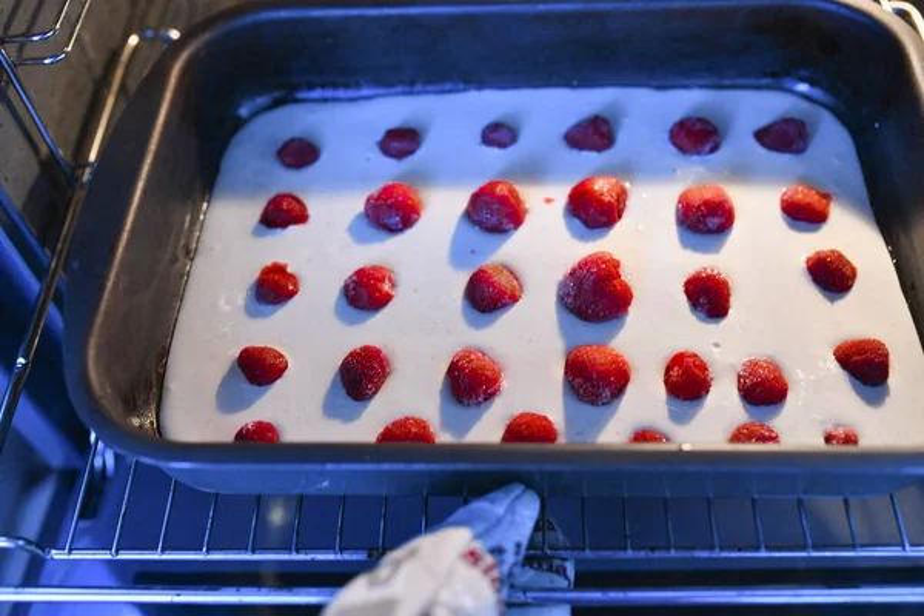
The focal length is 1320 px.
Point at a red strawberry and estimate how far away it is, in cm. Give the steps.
Location: (596, 288)
Opposite edges: (569, 270), (627, 311)
Size in the image = √((627 − 569)² + (311 − 270)²) = 71 px
Physical size ≈ 3.3 cm
Depth = focal length × physical size / size in the image = 1320 × 3.3 / 71 = 61.4 cm
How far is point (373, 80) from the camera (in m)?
0.689
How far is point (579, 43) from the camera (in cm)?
66.7
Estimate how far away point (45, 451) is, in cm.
64.2
